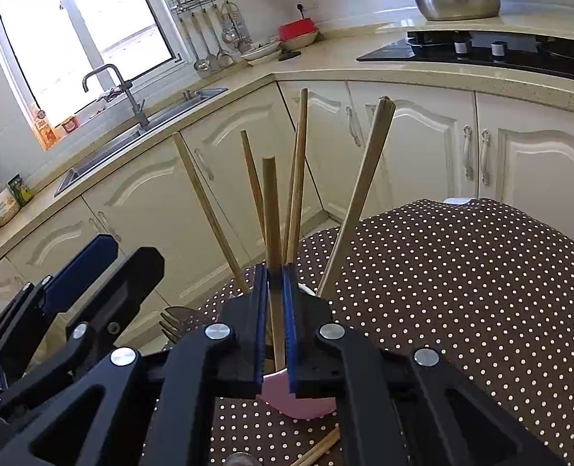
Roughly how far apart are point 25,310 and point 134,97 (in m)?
1.448

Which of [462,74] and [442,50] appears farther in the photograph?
[442,50]

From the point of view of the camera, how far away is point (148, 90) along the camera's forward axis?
127.1cm

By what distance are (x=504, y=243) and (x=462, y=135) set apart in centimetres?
40.6

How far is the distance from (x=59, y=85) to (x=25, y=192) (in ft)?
1.845

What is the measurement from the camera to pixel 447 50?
0.582 meters

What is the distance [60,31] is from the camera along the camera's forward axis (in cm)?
94.7

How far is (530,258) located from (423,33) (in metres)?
0.708

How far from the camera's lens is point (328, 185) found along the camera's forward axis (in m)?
1.272

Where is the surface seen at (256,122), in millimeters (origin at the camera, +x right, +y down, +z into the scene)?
(-114, -415, 1093)

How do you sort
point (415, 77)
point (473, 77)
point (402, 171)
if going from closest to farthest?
point (473, 77) < point (415, 77) < point (402, 171)

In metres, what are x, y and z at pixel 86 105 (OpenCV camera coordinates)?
(-0.985, -0.601, 1.157)

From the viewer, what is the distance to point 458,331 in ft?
0.790

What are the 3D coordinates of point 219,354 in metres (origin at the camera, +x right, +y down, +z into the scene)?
(-0.017, 0.032, 0.074)

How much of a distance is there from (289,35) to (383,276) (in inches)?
56.10

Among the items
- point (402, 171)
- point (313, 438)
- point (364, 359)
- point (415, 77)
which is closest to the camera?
point (364, 359)

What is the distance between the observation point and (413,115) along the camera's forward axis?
2.202 ft

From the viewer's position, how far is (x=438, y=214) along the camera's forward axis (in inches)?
13.98

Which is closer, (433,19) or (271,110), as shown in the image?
(433,19)

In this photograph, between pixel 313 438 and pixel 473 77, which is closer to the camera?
pixel 313 438

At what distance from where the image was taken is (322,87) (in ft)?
2.910

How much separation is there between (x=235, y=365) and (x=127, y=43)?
1.685m

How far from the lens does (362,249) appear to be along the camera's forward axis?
0.365 m
